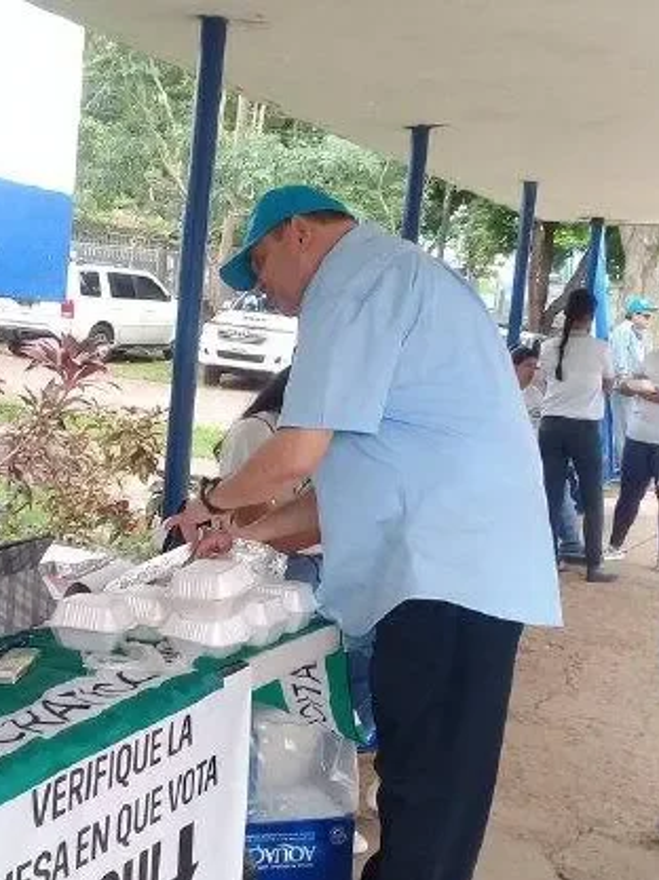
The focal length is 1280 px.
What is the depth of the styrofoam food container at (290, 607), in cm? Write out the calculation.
Endpoints: (254, 591), (313, 591)
Physical size ≈ 12.7 cm
Apparent size = 313 − 254 = 59 px
Distance = focal length × physical size ÷ apparent size = 1280 × 12.7 ÷ 59 = 275.5 cm
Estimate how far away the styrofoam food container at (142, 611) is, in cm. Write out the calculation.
Endpoints: (143, 585), (143, 640)
Physical size ≈ 11.0 cm
Apparent size = 640 − 585 = 55 px
Distance = focal length × physical size ÷ apparent size = 1280 × 11.0 ÷ 55 = 256.0 cm
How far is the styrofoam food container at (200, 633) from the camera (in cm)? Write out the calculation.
Endpoints: (163, 624), (249, 636)
Physical size ≈ 17.2 cm
Apparent size = √((249 − 163)² + (636 − 624)²) = 87 px
Distance = focal length × physical size ÷ apparent size = 1280 × 17.2 ÷ 87 = 253.1 cm
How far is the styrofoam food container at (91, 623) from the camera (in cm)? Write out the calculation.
Endpoints: (48, 623), (134, 623)
Physical size ≈ 16.8 cm
Apparent size = 134 − 48 = 86 px
Distance = focal length × physical size ÷ apparent size = 1280 × 16.8 ÷ 86 = 250.0 cm
